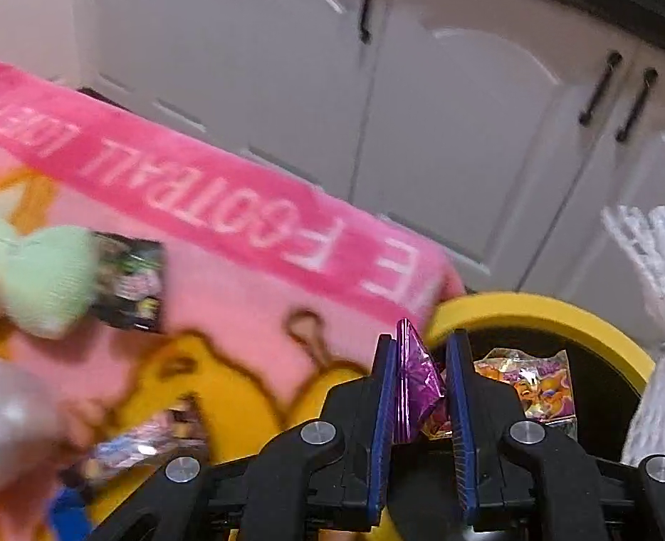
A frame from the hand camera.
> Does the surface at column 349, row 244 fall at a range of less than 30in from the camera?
Yep.
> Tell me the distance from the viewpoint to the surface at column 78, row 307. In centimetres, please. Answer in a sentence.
The surface at column 78, row 307 sits 20.4cm from the camera.
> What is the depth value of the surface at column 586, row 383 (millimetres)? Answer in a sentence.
The surface at column 586, row 383 is at a depth of 329mm.
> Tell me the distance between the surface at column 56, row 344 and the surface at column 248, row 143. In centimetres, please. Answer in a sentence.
A string stretched from the surface at column 56, row 344 to the surface at column 248, row 143 would measure 88.2cm.
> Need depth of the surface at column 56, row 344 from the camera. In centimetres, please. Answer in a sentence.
The surface at column 56, row 344 is at a depth of 21.3cm.
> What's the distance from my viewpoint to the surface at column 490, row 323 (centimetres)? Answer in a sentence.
The z-distance from the camera to the surface at column 490, row 323 is 32.7cm.
